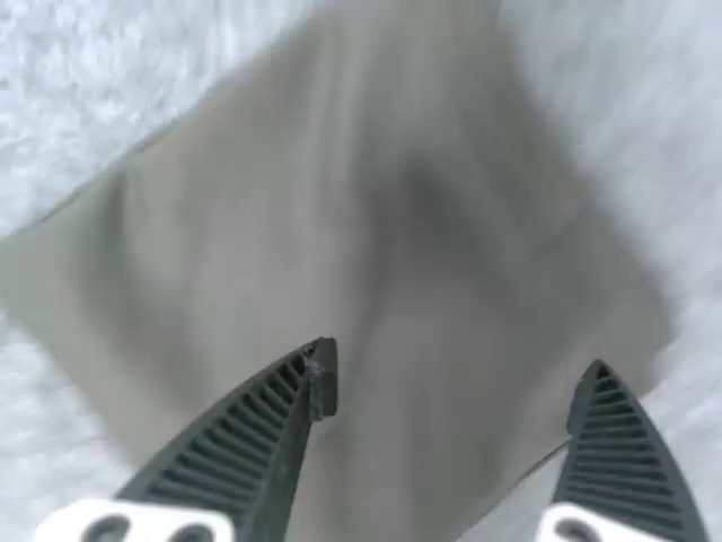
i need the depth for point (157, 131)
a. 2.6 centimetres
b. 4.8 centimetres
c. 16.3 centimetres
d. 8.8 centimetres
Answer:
c
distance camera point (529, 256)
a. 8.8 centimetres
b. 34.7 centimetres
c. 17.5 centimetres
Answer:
c
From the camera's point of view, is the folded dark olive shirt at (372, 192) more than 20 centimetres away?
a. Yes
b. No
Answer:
b
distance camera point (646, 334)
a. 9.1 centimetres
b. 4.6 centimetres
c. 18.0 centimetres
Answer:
c
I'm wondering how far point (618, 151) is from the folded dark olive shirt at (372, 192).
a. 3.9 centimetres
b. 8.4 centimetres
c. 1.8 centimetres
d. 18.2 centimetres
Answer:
b
